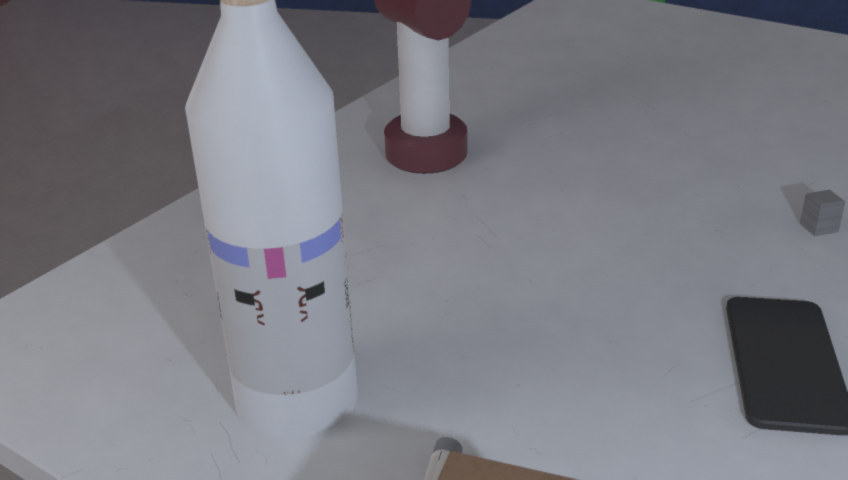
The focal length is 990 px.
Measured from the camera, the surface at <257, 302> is 618 millimeters away.
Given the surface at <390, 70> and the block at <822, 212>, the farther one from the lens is the surface at <390, 70>.
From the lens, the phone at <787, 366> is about 716 millimeters away.
